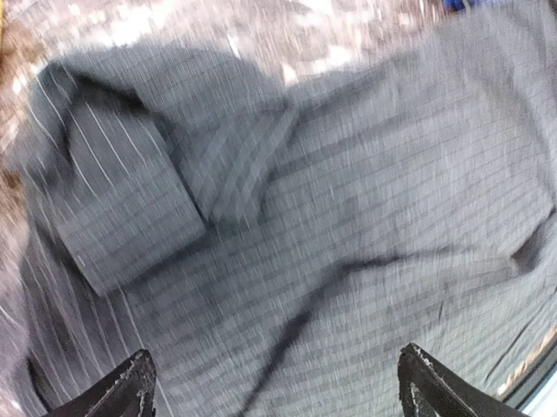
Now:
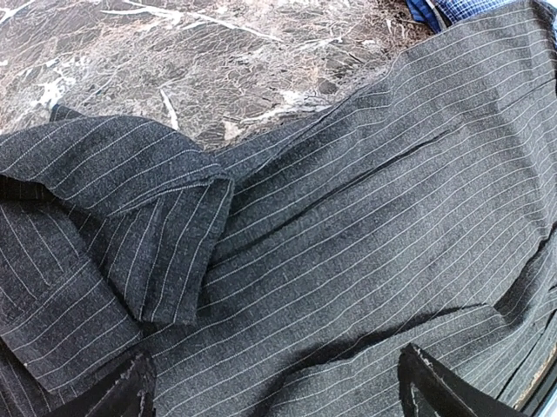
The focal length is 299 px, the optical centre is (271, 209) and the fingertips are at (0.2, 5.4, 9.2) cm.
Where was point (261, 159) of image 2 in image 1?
[318, 100]
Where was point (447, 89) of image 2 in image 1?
[470, 58]
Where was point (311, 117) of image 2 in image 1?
[356, 73]
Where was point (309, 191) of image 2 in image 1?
[355, 130]
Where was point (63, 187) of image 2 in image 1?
[156, 100]
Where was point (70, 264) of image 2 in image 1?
[154, 163]
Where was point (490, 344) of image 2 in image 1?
[504, 283]
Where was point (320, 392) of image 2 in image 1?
[358, 300]
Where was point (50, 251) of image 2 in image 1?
[136, 149]
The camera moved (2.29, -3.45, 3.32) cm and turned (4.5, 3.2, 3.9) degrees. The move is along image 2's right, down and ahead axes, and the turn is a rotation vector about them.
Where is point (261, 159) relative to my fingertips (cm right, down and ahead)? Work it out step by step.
Same point in image 1: (318, 100)
Lens distortion: too large to triangulate
Estimated depth ≈ 17.2 cm
Right of the camera = (x - centre x) * depth / focal length = (261 - 271) * 17.2 / 299 = -0.6 cm
Down from the camera = (y - centre y) * depth / focal length = (159 - 209) * 17.2 / 299 = -2.9 cm
Offset = (right, down, depth) - fingertips = (-0.6, -2.9, 17.2) - (0.2, 5.4, 9.2) = (-0.8, -8.3, 8.0) cm
Is that point where the fingertips would close? no
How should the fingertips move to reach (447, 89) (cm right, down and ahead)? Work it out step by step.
Same point in image 1: (470, 58)
Lens distortion: too large to triangulate
Estimated depth ≈ 21.0 cm
Right of the camera ≈ 15.1 cm
Down from the camera ≈ -10.3 cm
Offset = (right, down, depth) - fingertips = (15.1, -10.3, 21.0) - (0.2, 5.4, 9.2) = (14.9, -15.7, 11.8) cm
Is that point where the fingertips would close? no
